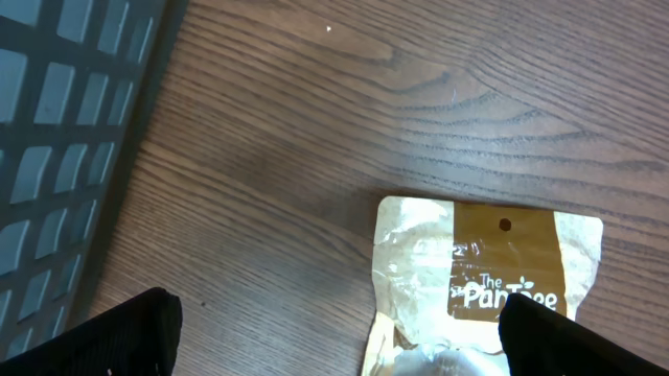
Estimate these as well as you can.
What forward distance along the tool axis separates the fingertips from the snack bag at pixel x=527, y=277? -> 80 millimetres.
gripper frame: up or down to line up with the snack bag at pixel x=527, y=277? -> Down.
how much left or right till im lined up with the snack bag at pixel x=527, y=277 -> Right 110 millimetres.
